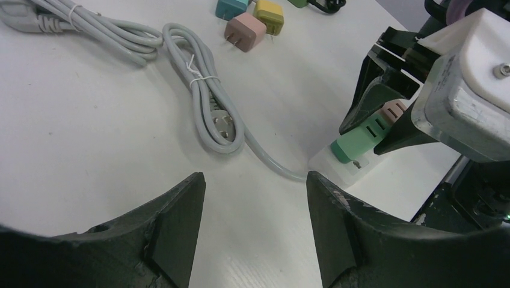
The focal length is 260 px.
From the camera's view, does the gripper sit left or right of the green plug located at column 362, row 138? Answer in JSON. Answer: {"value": "left"}
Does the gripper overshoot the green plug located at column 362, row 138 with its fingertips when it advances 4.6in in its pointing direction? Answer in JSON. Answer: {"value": true}
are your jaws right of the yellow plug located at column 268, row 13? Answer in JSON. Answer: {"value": false}
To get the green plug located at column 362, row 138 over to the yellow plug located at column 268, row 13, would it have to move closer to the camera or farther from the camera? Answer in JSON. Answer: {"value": "farther"}
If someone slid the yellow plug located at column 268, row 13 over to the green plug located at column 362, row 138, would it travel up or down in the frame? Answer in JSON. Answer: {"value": "down"}
